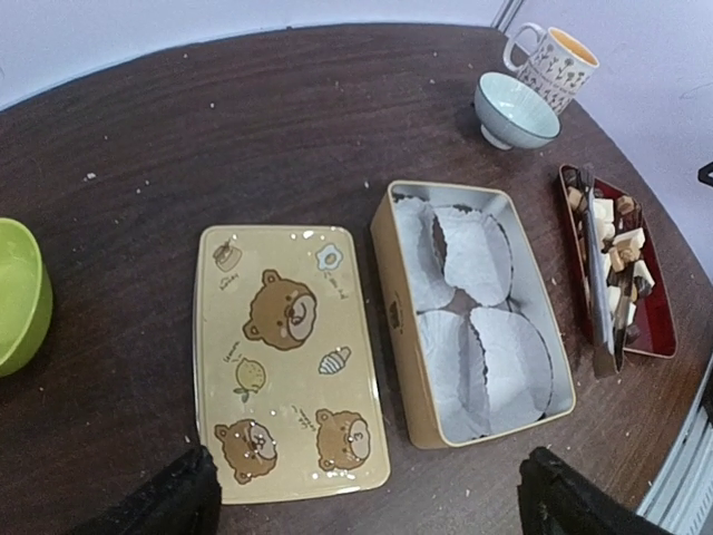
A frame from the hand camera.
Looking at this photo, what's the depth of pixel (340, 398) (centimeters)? 23.0
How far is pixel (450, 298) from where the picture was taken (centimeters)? 27.7
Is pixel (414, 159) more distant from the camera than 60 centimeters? no
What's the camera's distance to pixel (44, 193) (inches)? 9.5
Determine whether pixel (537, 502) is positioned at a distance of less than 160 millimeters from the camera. yes
